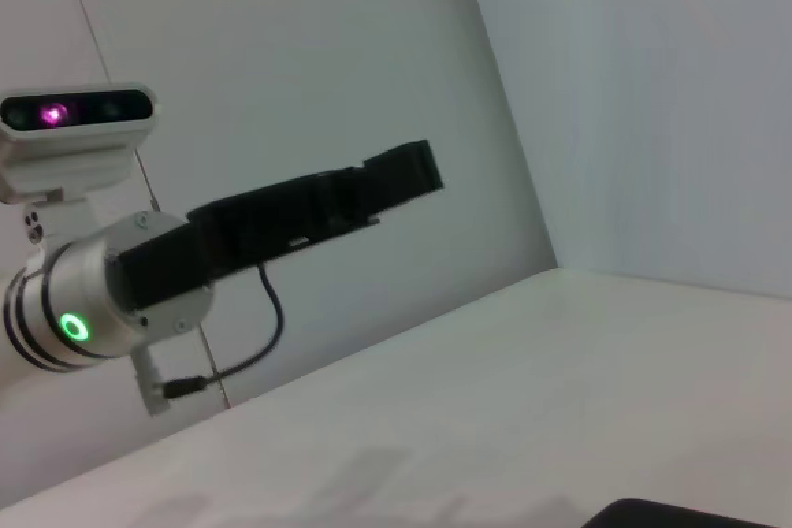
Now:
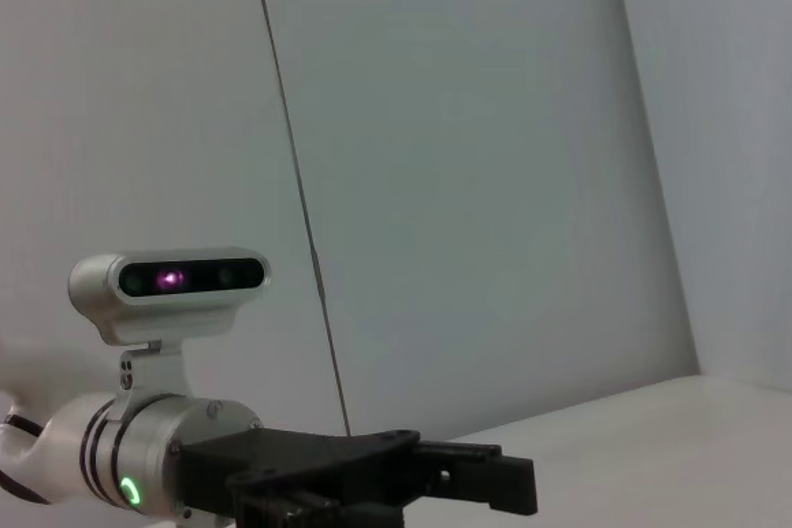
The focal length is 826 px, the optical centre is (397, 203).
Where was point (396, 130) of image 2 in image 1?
[226, 62]
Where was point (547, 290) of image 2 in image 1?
[405, 208]
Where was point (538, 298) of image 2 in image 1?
[396, 217]
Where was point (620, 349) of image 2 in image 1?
[482, 255]
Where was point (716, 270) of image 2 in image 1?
[562, 168]
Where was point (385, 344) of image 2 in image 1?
[245, 284]
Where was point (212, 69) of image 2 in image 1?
[9, 17]
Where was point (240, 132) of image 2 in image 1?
[52, 83]
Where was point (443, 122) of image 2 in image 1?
[277, 48]
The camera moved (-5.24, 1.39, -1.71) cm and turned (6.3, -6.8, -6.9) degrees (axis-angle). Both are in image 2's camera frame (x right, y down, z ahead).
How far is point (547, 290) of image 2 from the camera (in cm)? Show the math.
Same point in image 1: (405, 208)
Lens distortion: small
Without the rotation = (405, 208) rotated by (-6.3, 6.8, 6.9) degrees = (498, 306)
Shift in x = 498 - 547 = -49 px
Pixels from centre = 498 - 397 = 101 px
Depth = (focal length * move right - pixels from centre * move ahead) / shift = (826 * (-5.24) - 101 * (-1.71)) / (-49) = (-4328.24 - (-172.71)) / (-49) = -4155.53 / (-49) = 84.8 cm
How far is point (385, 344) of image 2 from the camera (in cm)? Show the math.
Same point in image 1: (245, 284)
Lens distortion: small
Without the rotation = (245, 284) rotated by (-6.3, 6.8, 6.9) degrees = (329, 362)
Shift in x = 329 - 385 = -56 px
Pixels from centre = 329 - 397 = -68 px
Depth = (focal length * move right - pixels from centre * move ahead) / shift = (826 * (-5.24) - (-68) * (-1.71)) / (-56) = (-4328.24 - 116.28) / (-56) = -4444.52 / (-56) = 79.4 cm
